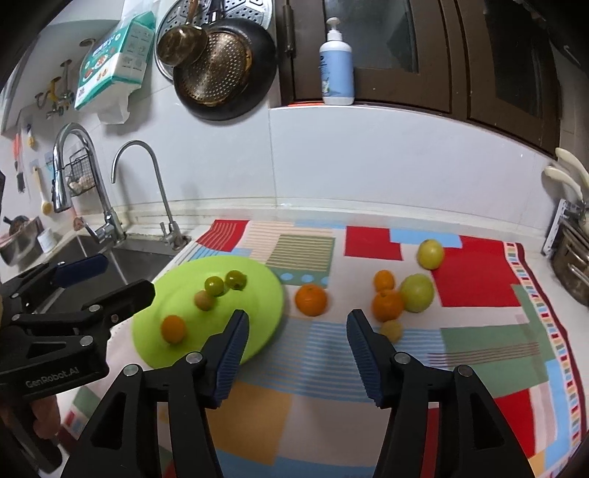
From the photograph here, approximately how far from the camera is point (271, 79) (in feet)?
1.04

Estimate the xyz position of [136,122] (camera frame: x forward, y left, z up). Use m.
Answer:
(0.407, 0.421, 0.340)

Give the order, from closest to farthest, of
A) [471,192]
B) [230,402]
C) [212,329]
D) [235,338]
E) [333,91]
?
[235,338] → [230,402] → [212,329] → [333,91] → [471,192]

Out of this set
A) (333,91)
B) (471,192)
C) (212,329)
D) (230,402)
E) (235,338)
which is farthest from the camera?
(471,192)

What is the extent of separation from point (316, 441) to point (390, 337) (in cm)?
13.5

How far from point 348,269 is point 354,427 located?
238 mm

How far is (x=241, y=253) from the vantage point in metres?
0.41

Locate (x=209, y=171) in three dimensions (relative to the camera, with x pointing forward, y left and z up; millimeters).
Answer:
(459, 198, 184)

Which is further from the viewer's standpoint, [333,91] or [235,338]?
[333,91]

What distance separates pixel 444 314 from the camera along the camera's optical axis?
10.12 inches

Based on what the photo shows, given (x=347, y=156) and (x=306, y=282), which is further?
(x=347, y=156)

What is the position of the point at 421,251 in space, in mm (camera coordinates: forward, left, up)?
(333, -203, 2)

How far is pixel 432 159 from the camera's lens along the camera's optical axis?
345mm

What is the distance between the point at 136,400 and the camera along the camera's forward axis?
0.154ft

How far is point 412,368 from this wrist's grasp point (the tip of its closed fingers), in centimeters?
7.5

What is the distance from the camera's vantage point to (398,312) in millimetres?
245

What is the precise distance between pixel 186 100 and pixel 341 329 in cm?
48.8

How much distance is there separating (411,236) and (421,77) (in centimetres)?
34.0

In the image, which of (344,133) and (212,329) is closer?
(212,329)

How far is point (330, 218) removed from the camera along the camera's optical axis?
0.45 metres

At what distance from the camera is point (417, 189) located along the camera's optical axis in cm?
38.6

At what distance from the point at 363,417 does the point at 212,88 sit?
524 mm

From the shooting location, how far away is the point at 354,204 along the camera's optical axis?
0.43 meters

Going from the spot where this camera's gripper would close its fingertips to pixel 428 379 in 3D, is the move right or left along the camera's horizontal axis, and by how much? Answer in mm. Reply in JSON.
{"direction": "right", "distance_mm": 46}

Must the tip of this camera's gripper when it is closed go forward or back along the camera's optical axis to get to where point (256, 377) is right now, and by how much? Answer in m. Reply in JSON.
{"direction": "forward", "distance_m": 0.081}

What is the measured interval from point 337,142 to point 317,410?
1.334ft

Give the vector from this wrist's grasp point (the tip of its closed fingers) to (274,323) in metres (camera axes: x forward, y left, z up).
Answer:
(0.120, 0.027, -0.044)
